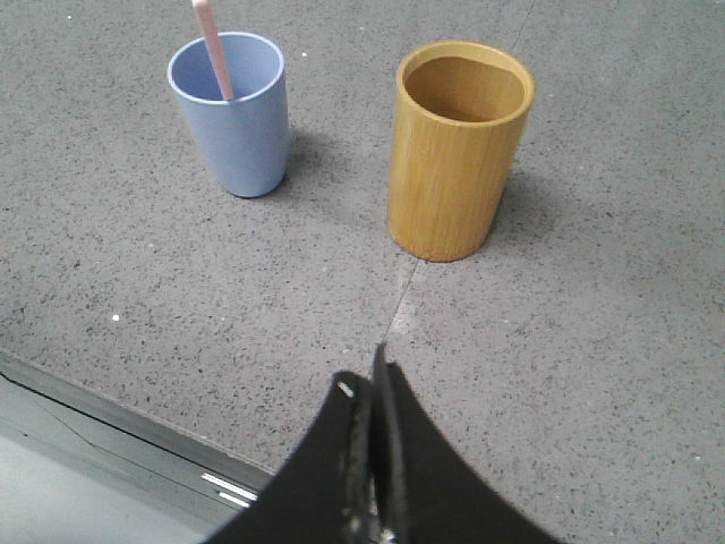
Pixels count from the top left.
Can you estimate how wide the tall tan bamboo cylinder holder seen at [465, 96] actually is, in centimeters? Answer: Just about 7.6 centimeters.
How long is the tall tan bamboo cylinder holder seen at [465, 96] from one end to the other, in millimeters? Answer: About 148 millimeters.
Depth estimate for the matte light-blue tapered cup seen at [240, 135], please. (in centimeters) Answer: Roughly 38.2 centimeters.
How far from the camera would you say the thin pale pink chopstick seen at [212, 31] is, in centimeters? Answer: Somewhere near 27.9 centimeters.
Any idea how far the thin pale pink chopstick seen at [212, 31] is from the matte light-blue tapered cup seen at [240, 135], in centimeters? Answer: approx 10.7 centimeters
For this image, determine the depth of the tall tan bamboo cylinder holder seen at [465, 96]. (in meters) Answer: 0.379 meters.
